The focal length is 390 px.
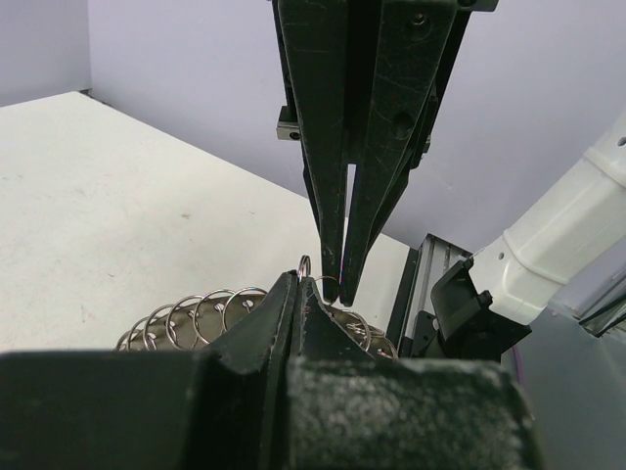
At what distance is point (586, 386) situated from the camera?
516 millimetres

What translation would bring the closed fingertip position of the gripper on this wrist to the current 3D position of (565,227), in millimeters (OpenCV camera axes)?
(202, -26, 144)

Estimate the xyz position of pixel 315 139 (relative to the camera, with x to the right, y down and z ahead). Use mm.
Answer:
(2, -38, 146)

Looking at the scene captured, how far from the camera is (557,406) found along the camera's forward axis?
1.555 ft

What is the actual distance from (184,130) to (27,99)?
0.874ft

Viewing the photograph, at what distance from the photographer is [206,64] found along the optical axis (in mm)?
675

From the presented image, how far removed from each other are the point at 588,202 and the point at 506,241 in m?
0.071

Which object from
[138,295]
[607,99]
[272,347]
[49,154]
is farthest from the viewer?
[49,154]

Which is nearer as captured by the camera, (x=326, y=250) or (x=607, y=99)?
(x=326, y=250)

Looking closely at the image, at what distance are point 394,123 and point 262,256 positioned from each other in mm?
409

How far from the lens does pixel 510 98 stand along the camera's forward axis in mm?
542

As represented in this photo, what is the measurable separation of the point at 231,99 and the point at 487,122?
432mm

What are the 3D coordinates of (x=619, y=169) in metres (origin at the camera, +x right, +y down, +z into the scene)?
(0.216, -0.049, 0.266)

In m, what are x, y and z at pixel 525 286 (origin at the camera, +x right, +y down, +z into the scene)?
(0.181, 0.040, 0.322)

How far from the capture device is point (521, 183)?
0.594m

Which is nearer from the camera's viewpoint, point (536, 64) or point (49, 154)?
point (536, 64)

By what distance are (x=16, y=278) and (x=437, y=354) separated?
0.444 m

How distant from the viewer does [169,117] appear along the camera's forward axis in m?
0.756

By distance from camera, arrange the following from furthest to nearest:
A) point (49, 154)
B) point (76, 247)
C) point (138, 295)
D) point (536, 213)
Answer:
point (49, 154) > point (76, 247) > point (138, 295) > point (536, 213)

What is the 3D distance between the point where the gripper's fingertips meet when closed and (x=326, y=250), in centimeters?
2.1

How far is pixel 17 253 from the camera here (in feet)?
1.364

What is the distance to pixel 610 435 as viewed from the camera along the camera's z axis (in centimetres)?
46.2

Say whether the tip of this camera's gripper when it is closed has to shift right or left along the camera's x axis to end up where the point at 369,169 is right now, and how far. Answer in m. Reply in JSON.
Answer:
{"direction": "right", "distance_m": 0.027}

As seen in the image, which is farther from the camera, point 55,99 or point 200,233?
point 55,99

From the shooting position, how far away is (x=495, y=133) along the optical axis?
57.2 centimetres

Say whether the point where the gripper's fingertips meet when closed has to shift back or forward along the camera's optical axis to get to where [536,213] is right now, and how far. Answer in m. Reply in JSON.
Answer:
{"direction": "forward", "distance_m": 0.168}

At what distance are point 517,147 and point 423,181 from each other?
0.488 ft
